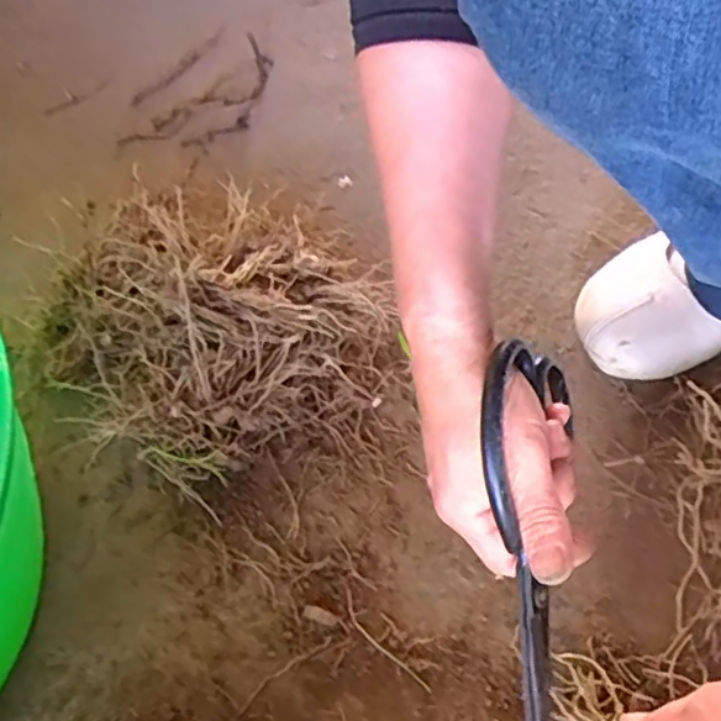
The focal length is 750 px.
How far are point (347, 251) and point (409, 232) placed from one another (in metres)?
0.210

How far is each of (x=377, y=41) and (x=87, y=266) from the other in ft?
0.881

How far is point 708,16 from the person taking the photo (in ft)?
0.532

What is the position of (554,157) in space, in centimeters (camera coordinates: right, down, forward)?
(15.3, -15.9, 59.3)

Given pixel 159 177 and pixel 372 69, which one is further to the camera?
pixel 159 177

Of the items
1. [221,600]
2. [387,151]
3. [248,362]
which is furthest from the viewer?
[248,362]

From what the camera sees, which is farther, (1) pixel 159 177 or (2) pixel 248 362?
(1) pixel 159 177

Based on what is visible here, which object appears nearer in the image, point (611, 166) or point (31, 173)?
point (611, 166)

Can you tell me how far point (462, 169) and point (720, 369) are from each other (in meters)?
0.236

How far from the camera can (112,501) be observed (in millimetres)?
468

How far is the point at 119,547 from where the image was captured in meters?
0.455

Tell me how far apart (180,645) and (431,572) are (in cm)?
14.6

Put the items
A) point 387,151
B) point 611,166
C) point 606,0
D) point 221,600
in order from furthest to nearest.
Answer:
point 221,600, point 387,151, point 611,166, point 606,0

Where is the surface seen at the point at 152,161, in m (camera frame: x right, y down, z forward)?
(-0.167, -0.160, 0.631)

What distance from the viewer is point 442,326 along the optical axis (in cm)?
34.1

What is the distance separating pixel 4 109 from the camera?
0.702 meters

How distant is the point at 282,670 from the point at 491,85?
317 mm

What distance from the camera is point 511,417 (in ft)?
1.054

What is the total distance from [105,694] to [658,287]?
400mm

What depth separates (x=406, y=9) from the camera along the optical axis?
0.354m

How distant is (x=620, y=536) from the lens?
41.6cm

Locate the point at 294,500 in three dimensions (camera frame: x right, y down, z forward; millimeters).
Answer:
(-40, 85, 455)

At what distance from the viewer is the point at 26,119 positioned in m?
0.689
